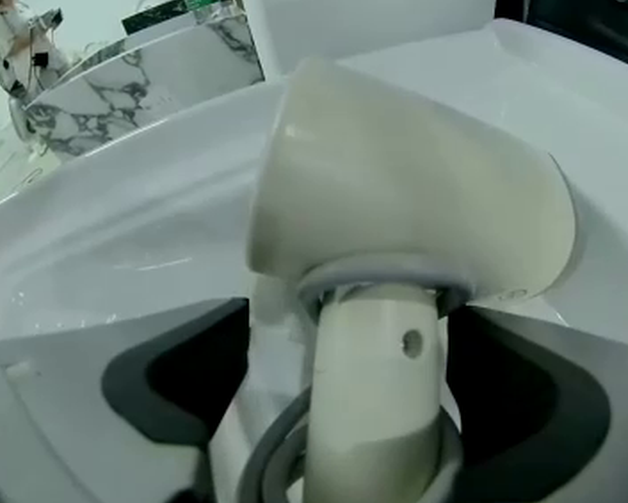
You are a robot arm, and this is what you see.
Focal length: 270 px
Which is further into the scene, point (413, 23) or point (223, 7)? In this photo, of point (413, 23) and point (223, 7), the more distant one is point (223, 7).
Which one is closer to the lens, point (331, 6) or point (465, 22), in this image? Of point (331, 6) and point (465, 22), the shallower in depth is point (331, 6).
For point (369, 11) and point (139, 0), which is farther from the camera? From the camera's viewpoint, the farther of point (369, 11) and point (139, 0) is point (139, 0).
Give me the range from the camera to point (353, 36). The depth of point (353, 36) is 6.4 inches.
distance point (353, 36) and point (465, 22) The real-world distance between point (353, 36) and point (465, 22) is approximately 4.8 inches.
